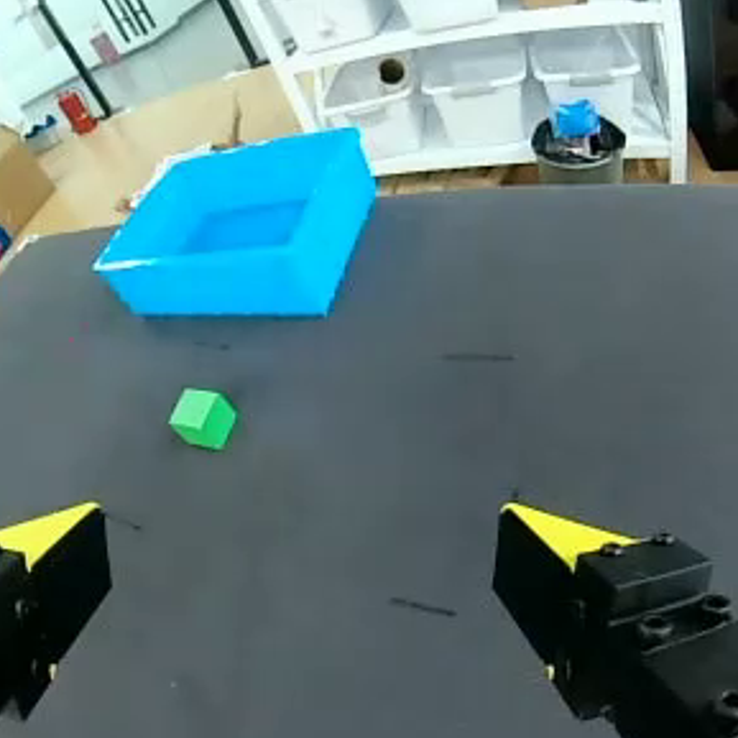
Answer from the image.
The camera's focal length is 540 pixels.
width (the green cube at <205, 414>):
4.5 centimetres
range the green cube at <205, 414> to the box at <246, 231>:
24.2 centimetres
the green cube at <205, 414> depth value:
35.4 centimetres
